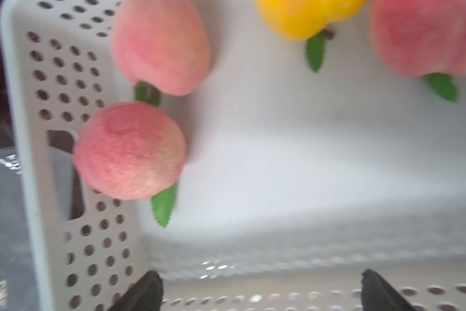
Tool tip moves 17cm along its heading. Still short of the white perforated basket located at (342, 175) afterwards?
no

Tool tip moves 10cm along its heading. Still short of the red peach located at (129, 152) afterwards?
no

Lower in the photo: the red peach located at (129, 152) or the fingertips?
the fingertips

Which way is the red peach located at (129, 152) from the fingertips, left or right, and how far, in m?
0.090 to the left

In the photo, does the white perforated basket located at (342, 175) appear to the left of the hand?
no

